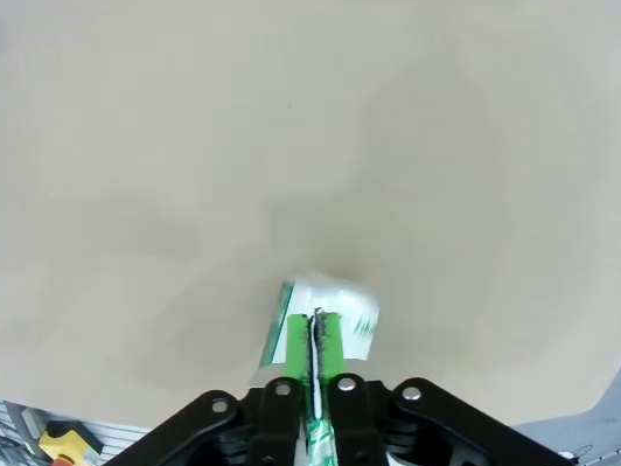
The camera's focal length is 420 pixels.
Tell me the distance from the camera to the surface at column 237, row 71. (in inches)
7.1 inches
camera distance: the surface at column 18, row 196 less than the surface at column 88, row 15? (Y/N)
N
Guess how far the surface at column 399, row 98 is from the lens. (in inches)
7.3 inches
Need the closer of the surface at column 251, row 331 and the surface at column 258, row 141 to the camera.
the surface at column 258, row 141
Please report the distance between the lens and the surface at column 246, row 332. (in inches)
10.2 inches
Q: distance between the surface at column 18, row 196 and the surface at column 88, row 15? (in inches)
4.7 inches
